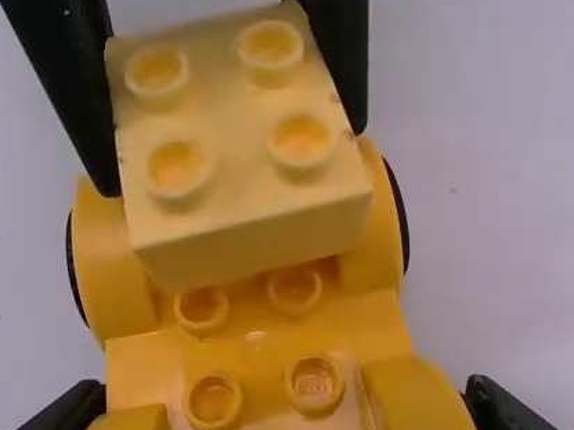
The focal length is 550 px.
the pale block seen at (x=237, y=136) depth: 8 cm
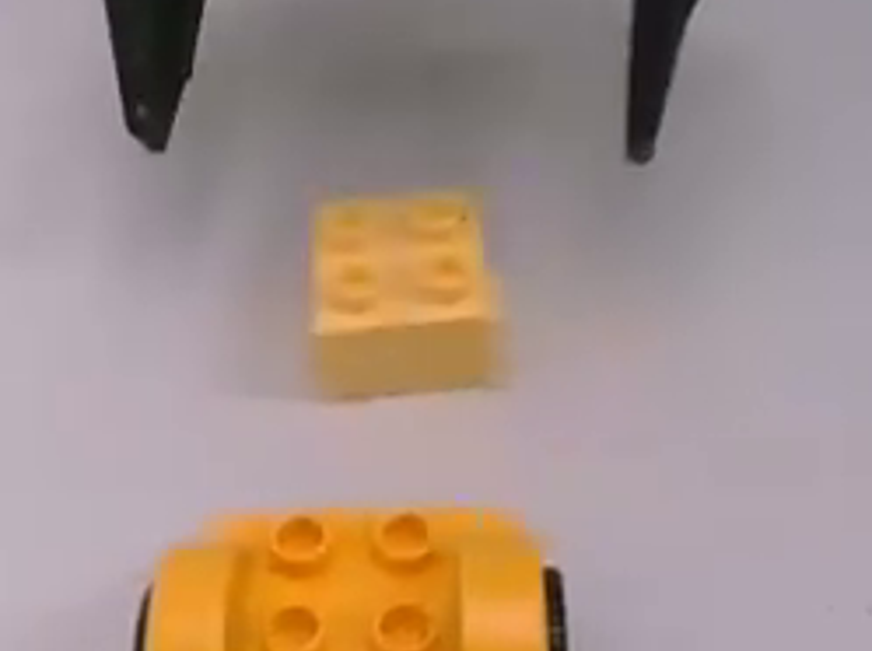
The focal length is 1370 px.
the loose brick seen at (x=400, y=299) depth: 25 cm
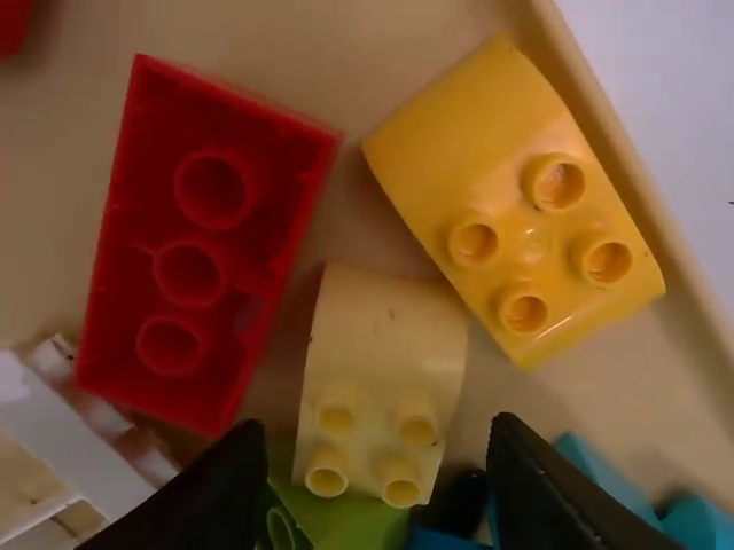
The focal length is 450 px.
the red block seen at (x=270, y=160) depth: 8 cm
